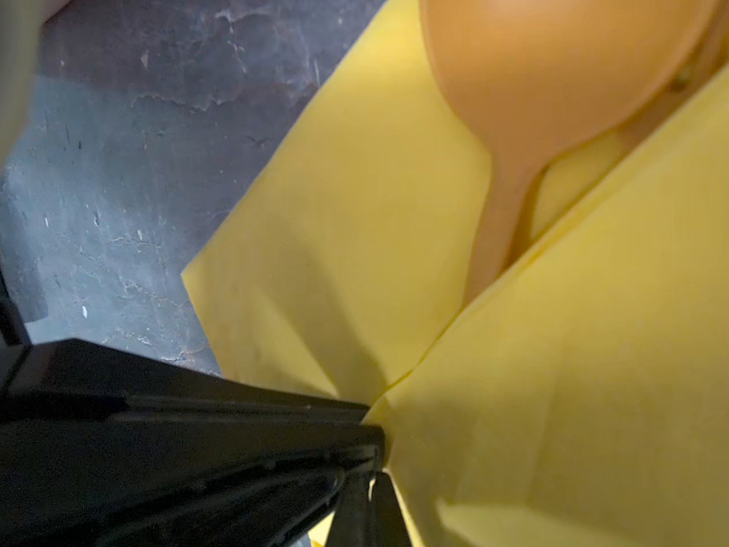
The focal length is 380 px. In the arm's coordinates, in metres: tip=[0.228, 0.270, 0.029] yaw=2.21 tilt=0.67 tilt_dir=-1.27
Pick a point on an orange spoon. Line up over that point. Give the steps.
Orange spoon: at (560, 39)
Spot straight below the gripper: (399, 465)
Gap right in the picture ~ 0.032 m
Gap up in the picture ~ 0.092 m
Picture right, in the arm's axes = (cos(yaw), sin(yaw)) = (cos(2.21), sin(2.21)) = (-0.597, 0.803)
Picture up, in the arm's axes = (-sin(yaw), cos(yaw)) = (-0.803, -0.597)
Move = gap right * picture right + gap up * picture up = 0.032 * (-0.597, 0.803) + 0.092 * (-0.803, -0.597) = (-0.093, -0.029) m
Target = tip + move = (0.228, 0.270) + (-0.093, -0.029) = (0.135, 0.241) m
Length of the move = sqrt((-0.093)**2 + (-0.029)**2) = 0.097 m
Lined up already (within 0.02 m)? 0.097 >= 0.02, so no
